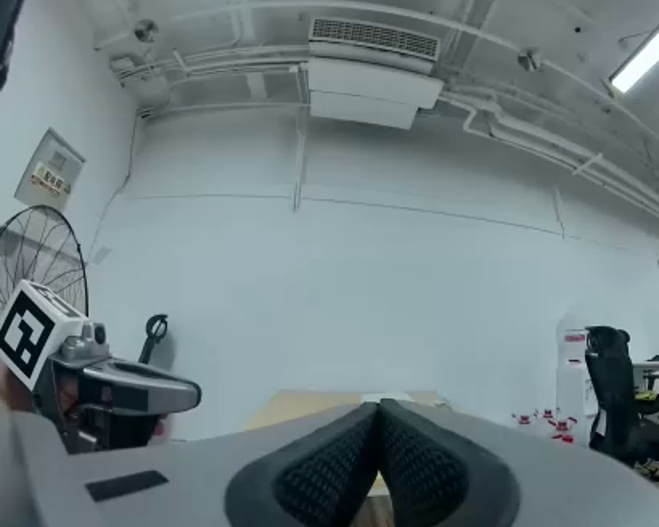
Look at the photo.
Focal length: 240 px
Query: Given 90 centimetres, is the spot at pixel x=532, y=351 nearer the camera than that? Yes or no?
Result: no
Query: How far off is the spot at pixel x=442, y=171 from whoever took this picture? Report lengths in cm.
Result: 198 centimetres
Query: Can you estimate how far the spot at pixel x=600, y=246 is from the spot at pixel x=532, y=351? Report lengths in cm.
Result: 166 centimetres
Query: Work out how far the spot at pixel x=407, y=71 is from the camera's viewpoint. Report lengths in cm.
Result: 146 centimetres
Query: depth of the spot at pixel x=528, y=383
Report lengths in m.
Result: 1.37 metres
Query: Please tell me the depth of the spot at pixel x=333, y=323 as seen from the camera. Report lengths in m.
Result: 1.62 metres
